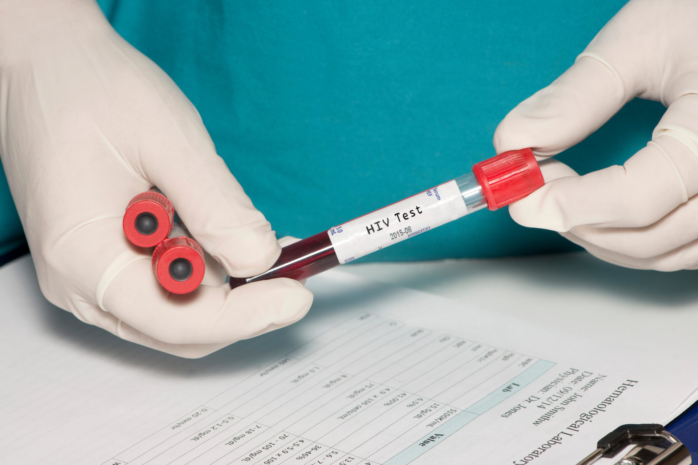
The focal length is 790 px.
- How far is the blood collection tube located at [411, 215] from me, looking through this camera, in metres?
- 0.257 m.
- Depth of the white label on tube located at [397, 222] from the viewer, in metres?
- It's 0.257 m away.
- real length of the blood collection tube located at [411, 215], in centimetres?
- 10.6 cm, roughly.
